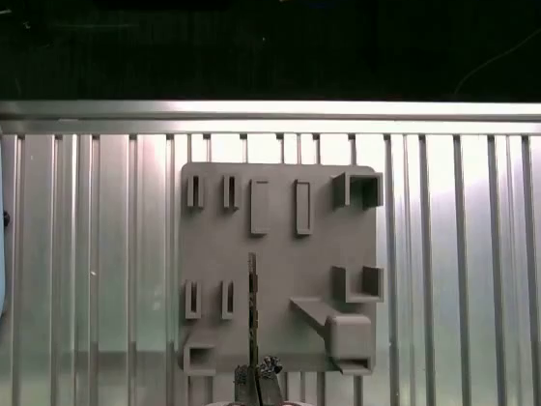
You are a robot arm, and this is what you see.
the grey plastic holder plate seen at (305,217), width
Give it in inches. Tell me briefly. Around 7.9 inches across.
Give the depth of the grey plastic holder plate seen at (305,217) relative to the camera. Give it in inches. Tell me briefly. Estimated at 15.6 inches.
